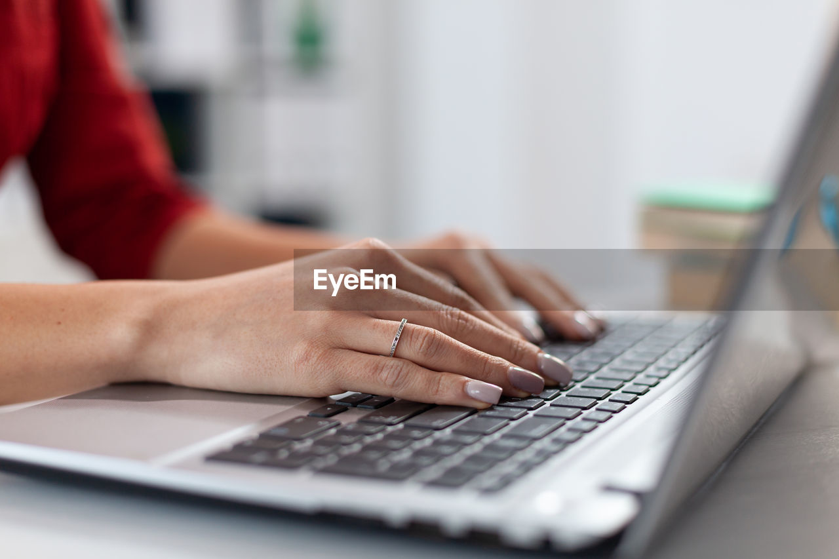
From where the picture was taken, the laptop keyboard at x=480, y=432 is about 54 centimeters away.
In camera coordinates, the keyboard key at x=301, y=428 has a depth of 55 centimeters.
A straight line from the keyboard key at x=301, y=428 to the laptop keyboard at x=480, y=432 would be 8 centimeters long.
